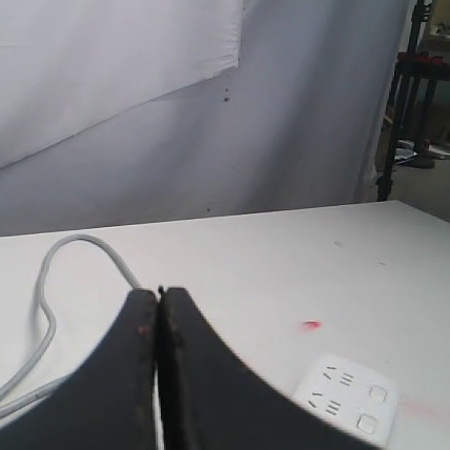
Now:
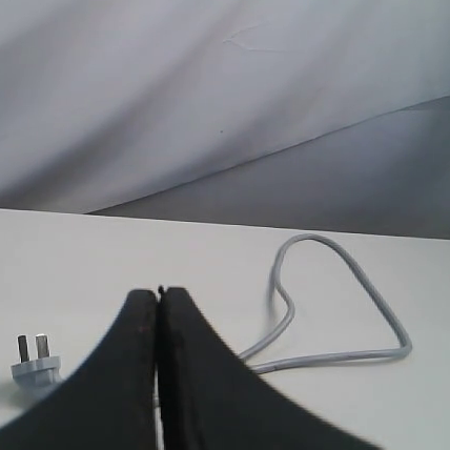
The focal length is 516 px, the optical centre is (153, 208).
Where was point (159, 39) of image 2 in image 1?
out of view
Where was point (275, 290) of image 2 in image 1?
[39, 306]
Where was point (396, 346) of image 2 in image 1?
hidden
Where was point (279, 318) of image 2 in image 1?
[40, 337]
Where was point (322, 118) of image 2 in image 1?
[79, 113]
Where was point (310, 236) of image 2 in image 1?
[77, 236]
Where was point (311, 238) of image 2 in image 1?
[78, 238]
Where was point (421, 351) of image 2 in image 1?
hidden
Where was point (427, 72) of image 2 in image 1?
[167, 64]
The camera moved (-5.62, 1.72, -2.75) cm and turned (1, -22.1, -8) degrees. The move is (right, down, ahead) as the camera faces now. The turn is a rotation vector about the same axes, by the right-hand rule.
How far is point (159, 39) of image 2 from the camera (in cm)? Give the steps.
Match in image 1: out of view, so can't triangulate
Depth by eye ≈ 86.6 cm
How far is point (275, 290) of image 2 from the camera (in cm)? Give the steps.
Match in image 1: (39, 306)
Lens distortion: small
Corrected for the turn = (39, 306) rotated by (-1, 22.1, 8) degrees = (227, 311)
Shift in x = 227 − 275 = -48 px
Pixels from centre = 227 − 153 = 74 px
Depth = (focal length × move right − pixels from centre × move ahead) / shift = (516 × (-5.62) − 74 × (-2.75)) / (-48) = (-2899.92 − (-203.5)) / (-48) = -2696.42 / (-48) = 56.2 cm
